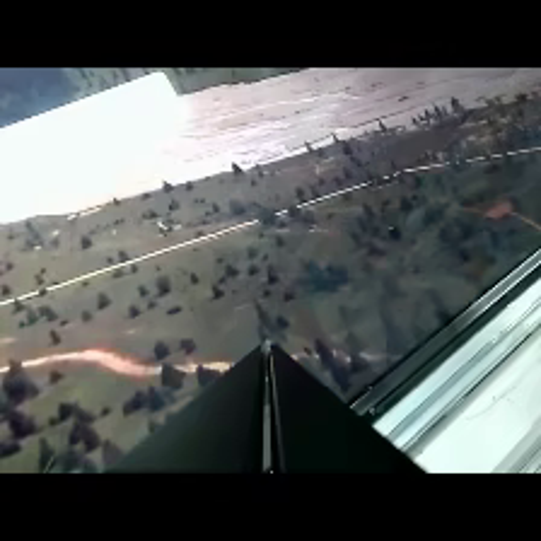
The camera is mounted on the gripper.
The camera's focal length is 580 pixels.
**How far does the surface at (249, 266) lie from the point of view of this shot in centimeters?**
49.2

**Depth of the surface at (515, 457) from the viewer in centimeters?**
54.6

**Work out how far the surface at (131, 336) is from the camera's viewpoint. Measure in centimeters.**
43.4

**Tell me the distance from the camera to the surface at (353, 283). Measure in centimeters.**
53.4

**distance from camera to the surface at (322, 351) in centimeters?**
49.7

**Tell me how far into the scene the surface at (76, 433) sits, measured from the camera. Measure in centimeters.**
40.2

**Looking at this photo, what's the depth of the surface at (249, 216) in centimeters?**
50.7

